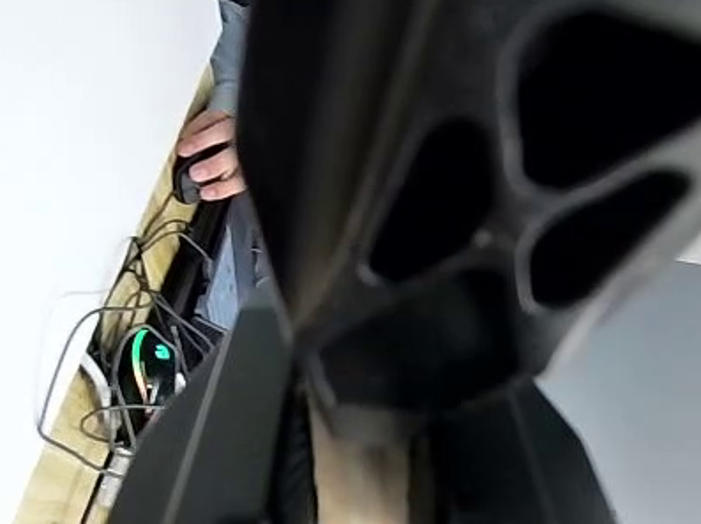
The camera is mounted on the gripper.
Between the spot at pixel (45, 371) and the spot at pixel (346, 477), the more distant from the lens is the spot at pixel (45, 371).
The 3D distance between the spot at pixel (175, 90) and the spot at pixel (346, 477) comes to 46.9 cm.
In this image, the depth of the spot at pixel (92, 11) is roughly 32.7 cm.
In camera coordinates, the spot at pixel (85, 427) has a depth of 42.6 cm.
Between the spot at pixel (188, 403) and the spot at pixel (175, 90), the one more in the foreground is the spot at pixel (188, 403).
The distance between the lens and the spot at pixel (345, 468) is 7.2 cm.
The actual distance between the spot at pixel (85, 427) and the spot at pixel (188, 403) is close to 41.9 cm.
